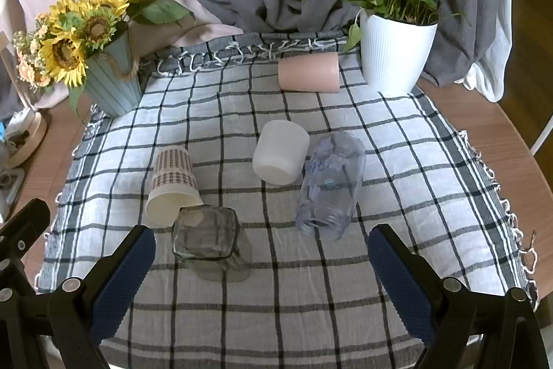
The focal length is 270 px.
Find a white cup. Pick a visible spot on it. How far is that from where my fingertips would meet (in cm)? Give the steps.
Where the fingertips would meet: at (262, 226), depth ≈ 12.9 cm
White cup: at (280, 151), depth ≈ 33.3 cm
Forward = object depth - fingertip depth = 33.3 - 12.9 = 20.4 cm
Right of the fingertips ≈ 2.4 cm
Down from the fingertips ≈ -3.6 cm
Distance = √(forward² + right² + down²) = √(20.4² + 2.4² + (-3.6)²) = 20.9 cm
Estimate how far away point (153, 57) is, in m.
0.582
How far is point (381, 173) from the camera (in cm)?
35.8
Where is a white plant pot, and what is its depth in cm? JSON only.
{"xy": [394, 55], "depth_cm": 39.5}
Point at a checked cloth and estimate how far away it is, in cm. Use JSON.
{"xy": [301, 290], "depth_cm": 27.3}
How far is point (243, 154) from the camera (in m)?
0.412
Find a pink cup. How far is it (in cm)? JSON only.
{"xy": [309, 73], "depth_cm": 45.2}
